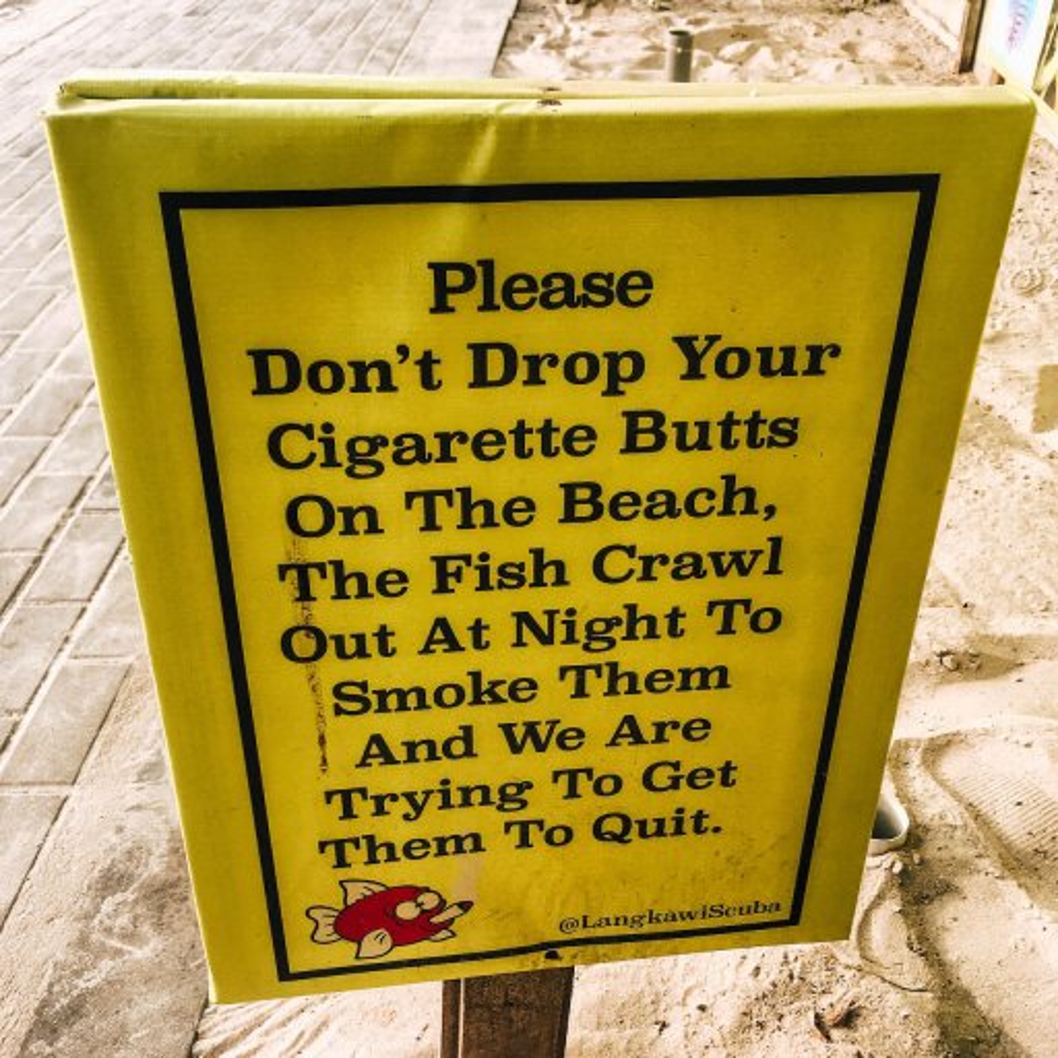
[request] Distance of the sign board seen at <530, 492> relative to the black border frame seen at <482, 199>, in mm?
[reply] I get 186 mm.
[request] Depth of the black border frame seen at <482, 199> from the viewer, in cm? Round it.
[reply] Somewhere near 93 cm.
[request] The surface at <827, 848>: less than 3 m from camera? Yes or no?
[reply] Yes.
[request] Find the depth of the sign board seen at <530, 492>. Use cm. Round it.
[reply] It's about 103 cm away.
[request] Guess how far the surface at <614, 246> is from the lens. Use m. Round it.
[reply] That's 0.95 m.
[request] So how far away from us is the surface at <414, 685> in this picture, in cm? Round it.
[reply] About 109 cm.
